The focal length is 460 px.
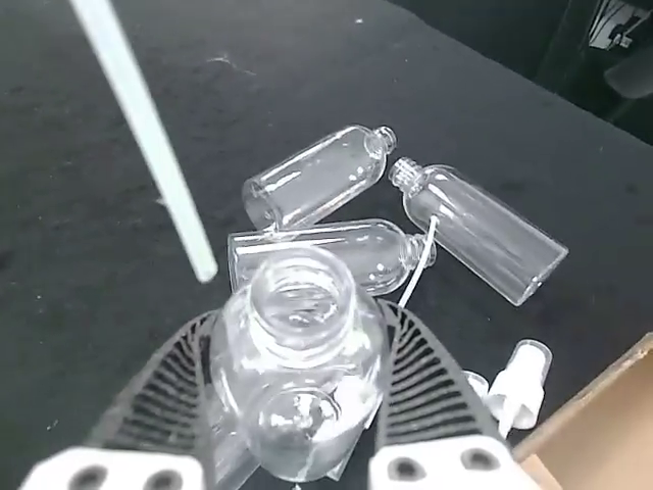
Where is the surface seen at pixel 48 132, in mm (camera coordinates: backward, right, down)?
(-284, -166, -65)

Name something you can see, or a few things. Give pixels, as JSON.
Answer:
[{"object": "thin pale dip tube", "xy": [144, 124]}, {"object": "clear plastic bottle", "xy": [296, 393]}]

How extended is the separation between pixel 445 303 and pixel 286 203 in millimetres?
100

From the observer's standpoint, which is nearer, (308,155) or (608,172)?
(308,155)

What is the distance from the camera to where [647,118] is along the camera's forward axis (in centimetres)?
75.2

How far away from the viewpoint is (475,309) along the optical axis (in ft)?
0.812

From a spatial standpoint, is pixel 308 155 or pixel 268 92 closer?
pixel 308 155

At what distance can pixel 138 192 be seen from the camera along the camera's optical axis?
0.267 m

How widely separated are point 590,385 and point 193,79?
30.4cm

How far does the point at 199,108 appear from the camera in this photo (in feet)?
1.015

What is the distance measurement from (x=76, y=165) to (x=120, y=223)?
0.051 m

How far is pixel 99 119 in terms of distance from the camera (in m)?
0.295

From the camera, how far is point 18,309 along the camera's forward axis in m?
0.221

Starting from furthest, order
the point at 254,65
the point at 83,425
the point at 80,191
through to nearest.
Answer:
the point at 254,65
the point at 80,191
the point at 83,425

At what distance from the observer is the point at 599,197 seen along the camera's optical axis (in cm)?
31.1

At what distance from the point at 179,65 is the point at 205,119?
0.205ft

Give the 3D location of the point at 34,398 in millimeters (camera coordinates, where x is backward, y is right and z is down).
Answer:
(-200, -123, 69)

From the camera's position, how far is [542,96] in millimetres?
377
